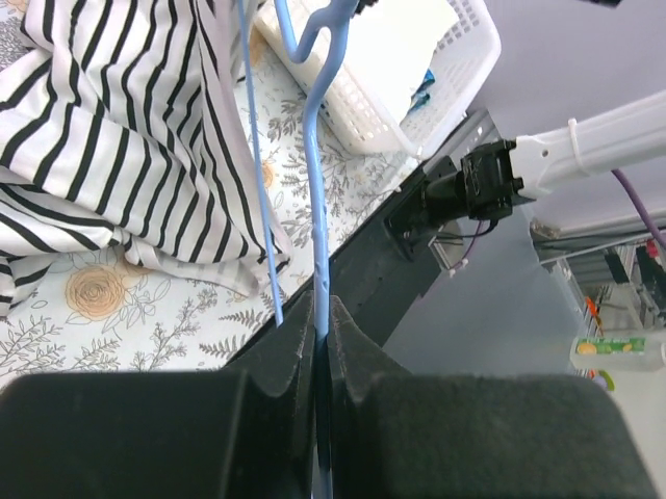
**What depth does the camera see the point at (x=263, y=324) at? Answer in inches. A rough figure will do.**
15 in.

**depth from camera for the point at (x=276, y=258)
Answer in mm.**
389 mm.

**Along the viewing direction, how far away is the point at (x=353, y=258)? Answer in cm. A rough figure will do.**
48 cm.

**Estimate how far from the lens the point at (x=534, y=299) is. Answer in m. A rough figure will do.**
0.75 m.

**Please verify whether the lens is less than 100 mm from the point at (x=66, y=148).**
No.

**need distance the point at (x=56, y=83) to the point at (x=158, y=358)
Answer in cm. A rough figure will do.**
21 cm.

